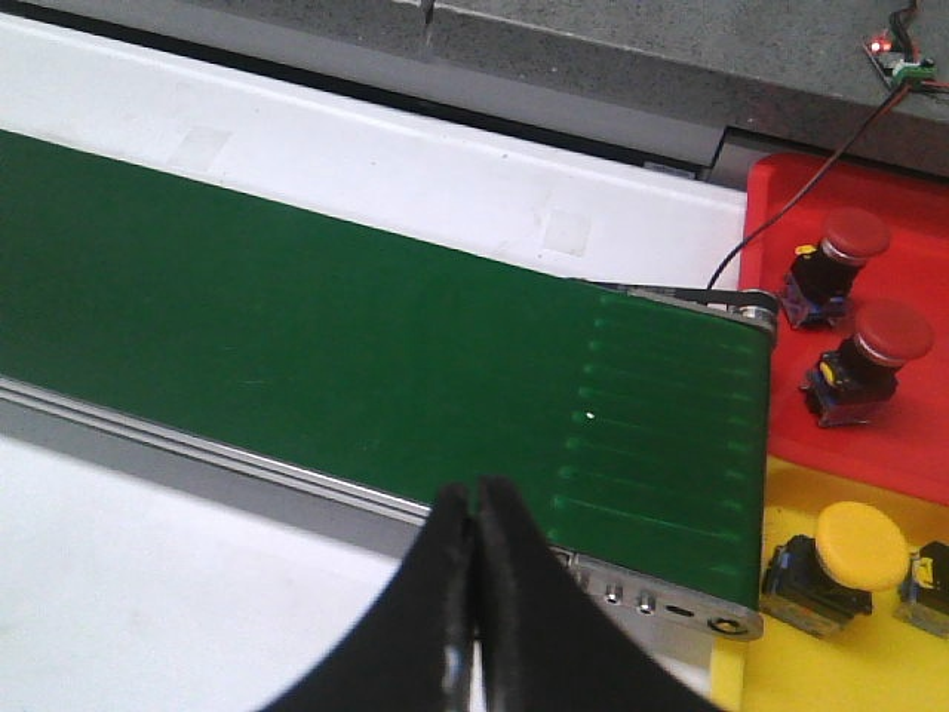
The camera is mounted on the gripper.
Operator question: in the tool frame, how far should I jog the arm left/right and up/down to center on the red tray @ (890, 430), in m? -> 0.238 m to the right / 0.128 m down
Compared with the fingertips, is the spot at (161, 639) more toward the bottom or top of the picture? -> bottom
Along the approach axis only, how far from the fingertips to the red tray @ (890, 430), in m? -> 0.283 m
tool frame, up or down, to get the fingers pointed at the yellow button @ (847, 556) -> down
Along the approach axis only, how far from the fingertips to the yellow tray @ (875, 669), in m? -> 0.174 m
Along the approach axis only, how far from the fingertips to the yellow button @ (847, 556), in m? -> 0.154 m
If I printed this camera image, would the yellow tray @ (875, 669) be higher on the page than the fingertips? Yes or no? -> no
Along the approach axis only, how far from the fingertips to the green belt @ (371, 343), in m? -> 0.238 m
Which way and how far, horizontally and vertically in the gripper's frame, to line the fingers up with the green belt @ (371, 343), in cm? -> 5.3 cm to the left / 5.7 cm down
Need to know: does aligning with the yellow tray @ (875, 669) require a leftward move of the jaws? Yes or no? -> no
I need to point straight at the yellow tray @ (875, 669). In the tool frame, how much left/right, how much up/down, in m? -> 0.187 m to the right / 0.197 m down
